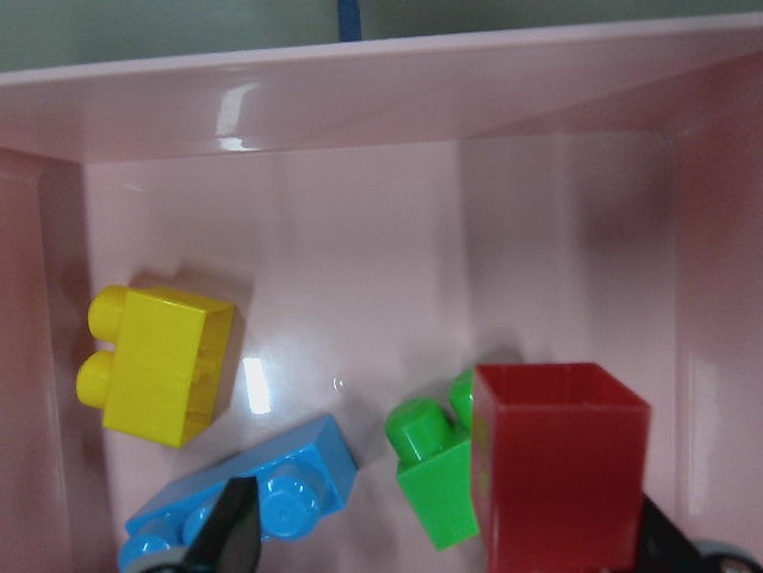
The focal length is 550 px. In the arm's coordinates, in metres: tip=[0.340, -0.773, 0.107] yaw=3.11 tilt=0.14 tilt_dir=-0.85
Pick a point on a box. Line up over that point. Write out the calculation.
Box: pixel (414, 209)
Spot straight below the gripper: (430, 420)
Gap right in the picture ~ -0.005 m
Gap up in the picture ~ 0.093 m
Picture right, in the arm's axes = (cos(yaw), sin(yaw)) = (cos(3.11), sin(3.11)) = (-1.000, 0.032)
Picture up, in the arm's axes = (-sin(yaw), cos(yaw)) = (-0.032, -1.000)
Move = gap right * picture right + gap up * picture up = -0.005 * (-1.000, 0.032) + 0.093 * (-0.032, -1.000) = (0.002, -0.093) m
New position = tip + move = (0.340, -0.773) + (0.002, -0.093) = (0.342, -0.866) m
Distance to move = sqrt(0.002**2 + (-0.093)**2) = 0.093 m
Lined up before moving (within 0.02 m)? 0.093 >= 0.02, so no
